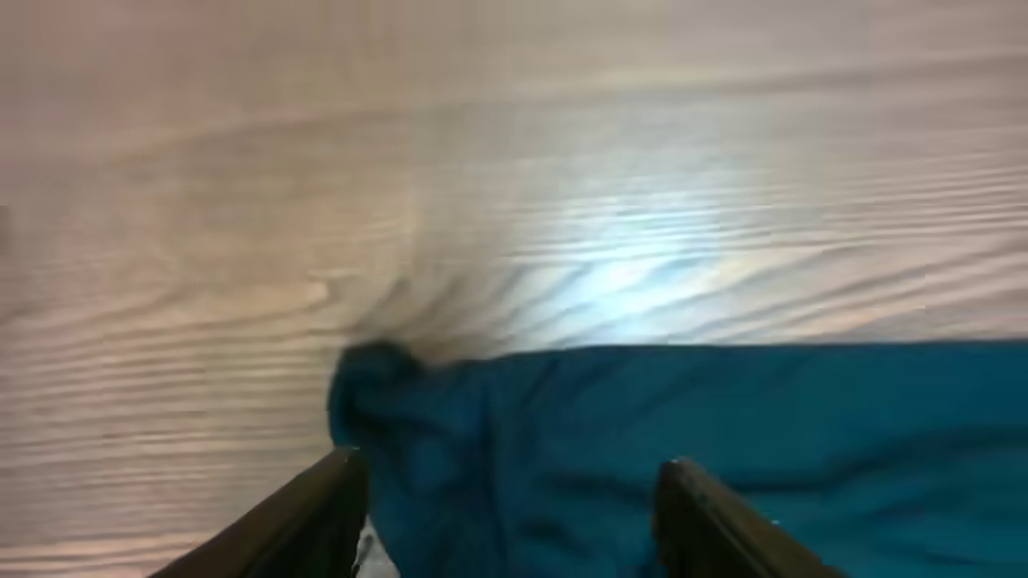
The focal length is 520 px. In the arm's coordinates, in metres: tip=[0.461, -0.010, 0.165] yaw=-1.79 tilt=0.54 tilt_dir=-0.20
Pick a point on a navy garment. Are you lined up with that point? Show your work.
Navy garment: at (864, 435)
Where the gripper would land: (516, 387)
Gap right in the picture ≈ 0.170 m
Gap up in the picture ≈ -0.022 m
Picture right, in the arm's axes = (cos(yaw), sin(yaw)) = (cos(-1.79), sin(-1.79)) = (-0.217, -0.976)
Picture up, in the arm's axes = (-sin(yaw), cos(yaw)) = (0.976, -0.217)
Move = gap right × picture right + gap up × picture up = 0.170 × (-0.217, -0.976) + (-0.022) × (0.976, -0.217) = (-0.058, -0.161) m
Target = tip + move = (0.461, -0.010) + (-0.058, -0.161) = (0.403, -0.171) m
Distance to move = √((-0.058)² + (-0.161)²) = 0.171 m
Lined up (within 0.02 m)? 0.171 ≥ 0.02, so no
